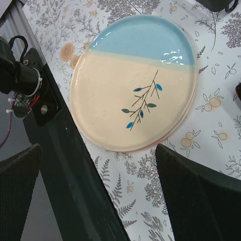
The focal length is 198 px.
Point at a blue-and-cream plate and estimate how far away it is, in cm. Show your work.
Position in the image: (134, 82)
Endpoints: (89, 140), (179, 28)
Size in pixels = √((179 - 89)² + (140 - 28)²) = 144 px
Actual size ≈ 20.2 cm
Distance from the camera = focal length × actual size / size in pixels = 198 × 20.2 / 144 = 27.8 cm
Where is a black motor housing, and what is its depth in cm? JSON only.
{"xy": [14, 75], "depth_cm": 36.1}
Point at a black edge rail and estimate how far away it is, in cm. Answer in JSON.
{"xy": [74, 190], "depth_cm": 34.4}
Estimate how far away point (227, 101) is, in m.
0.234
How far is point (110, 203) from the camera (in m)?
0.301
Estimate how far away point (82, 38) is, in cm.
39.1
